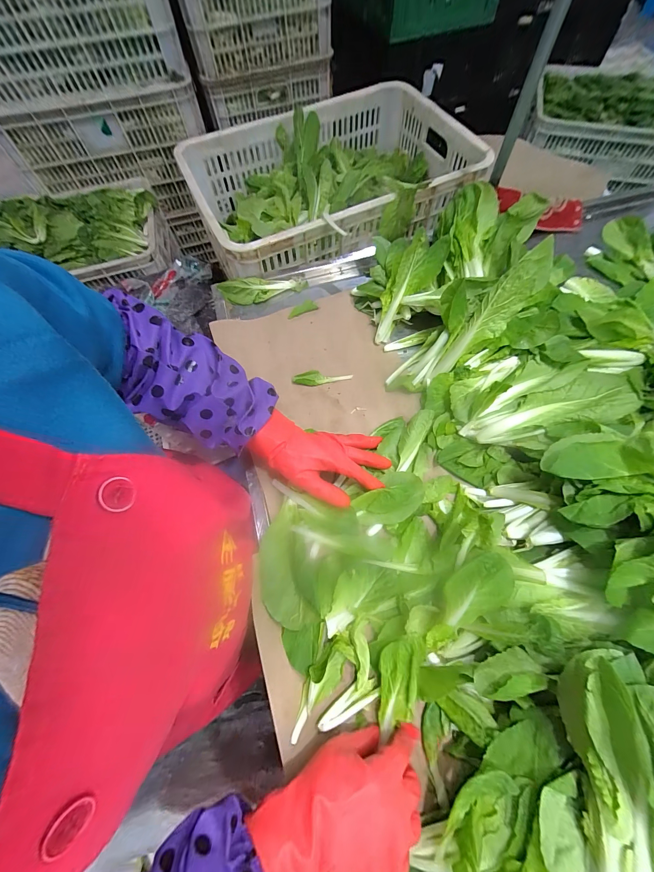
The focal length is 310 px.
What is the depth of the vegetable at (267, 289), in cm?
59.5
